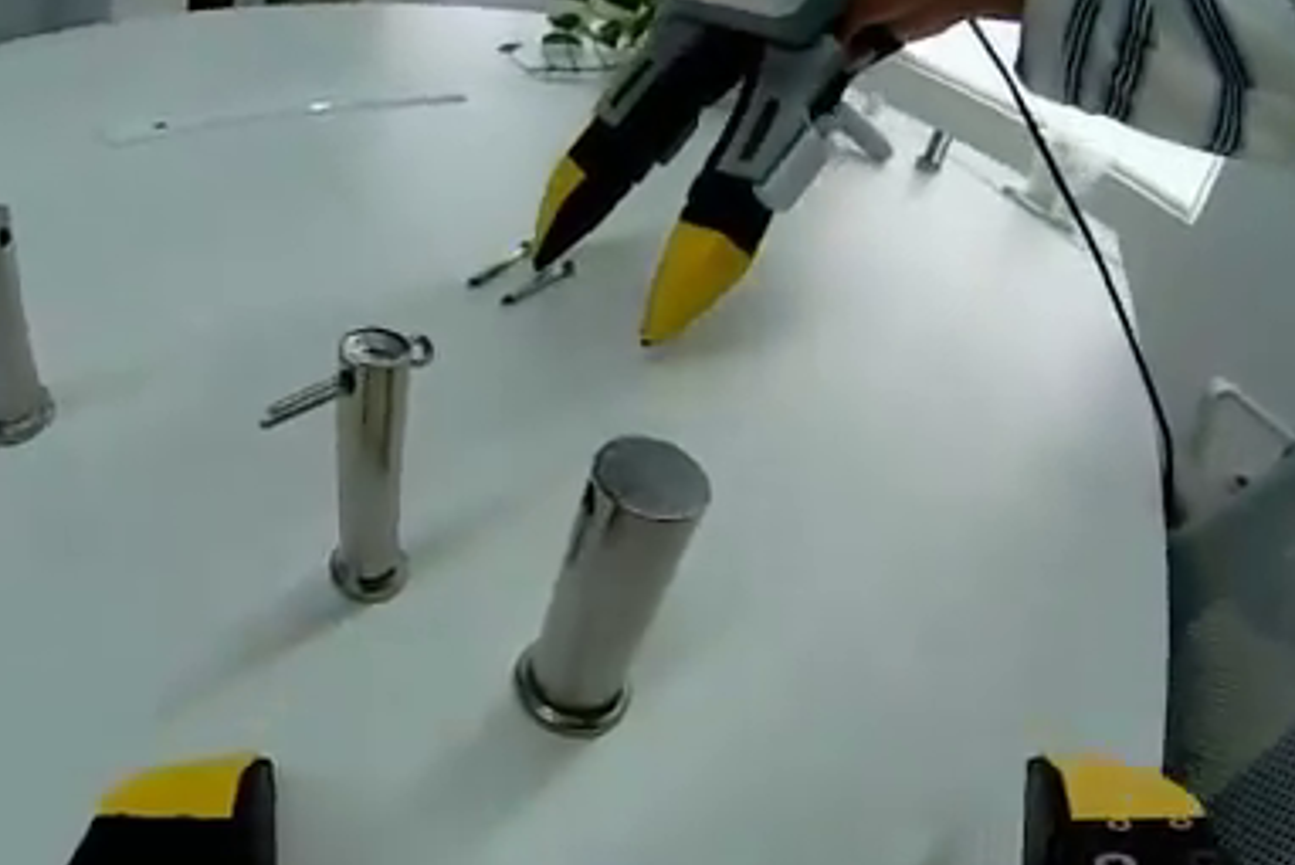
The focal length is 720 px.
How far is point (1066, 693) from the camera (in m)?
0.192
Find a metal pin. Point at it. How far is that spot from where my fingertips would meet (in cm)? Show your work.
Where the fingertips would meet: pixel (658, 792), depth ≈ 11.6 cm
Metal pin: pixel (645, 493), depth ≈ 11.1 cm
Ahead = object depth - fingertip depth = 11.1 - 11.6 = -0.5 cm
Right of the fingertips ≈ -0.2 cm
Down from the fingertips ≈ -5.3 cm
Total distance = √(ahead² + right² + down²) = √((-0.5)² + (-0.2)² + (-5.3)²) = 5.3 cm
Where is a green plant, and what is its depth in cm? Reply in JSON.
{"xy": [601, 18], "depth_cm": 67.8}
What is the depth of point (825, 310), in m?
0.366
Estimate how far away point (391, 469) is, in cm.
13.8
